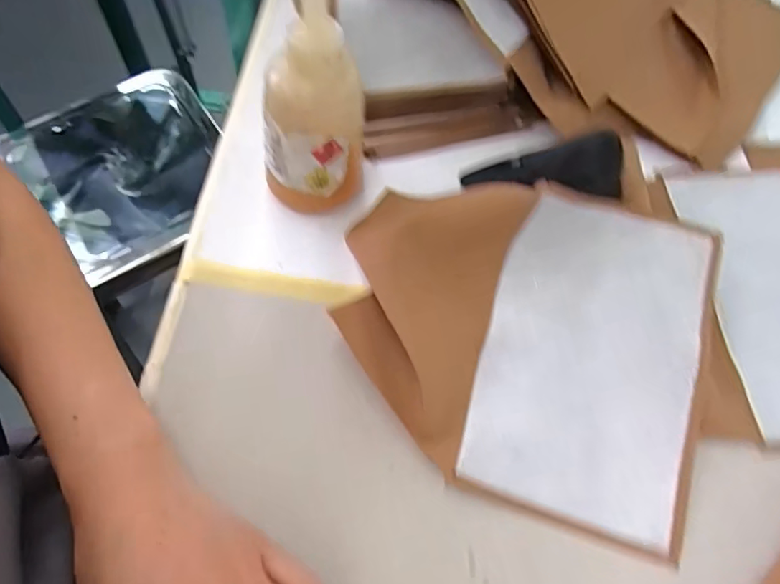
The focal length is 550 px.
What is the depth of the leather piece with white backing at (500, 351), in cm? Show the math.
Endpoints: (329, 313), (705, 313)
Actual size: about 21.0 cm
Size in the image = 705 - 329 = 376 px
Depth = focal length * actual size / size in the image = 550 * 21.0 / 376 = 30.7 cm
